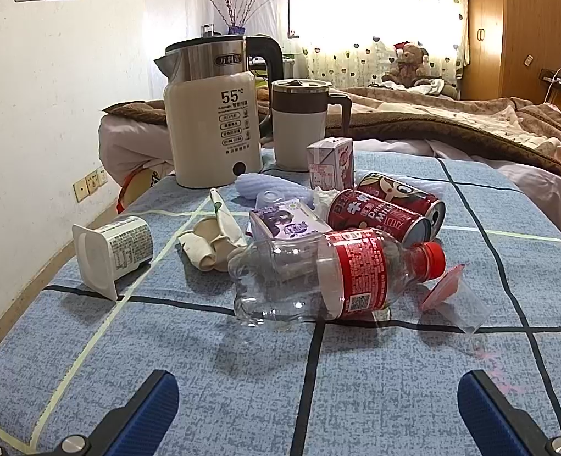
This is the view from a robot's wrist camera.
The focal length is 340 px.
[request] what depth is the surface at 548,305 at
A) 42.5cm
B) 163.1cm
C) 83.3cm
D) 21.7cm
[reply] D)
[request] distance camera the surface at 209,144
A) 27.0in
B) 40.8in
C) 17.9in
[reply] C)
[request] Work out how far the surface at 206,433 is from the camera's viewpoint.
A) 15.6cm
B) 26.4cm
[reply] A)
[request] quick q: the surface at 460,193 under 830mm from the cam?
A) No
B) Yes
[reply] B)
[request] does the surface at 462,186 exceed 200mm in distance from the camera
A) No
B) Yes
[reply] B)
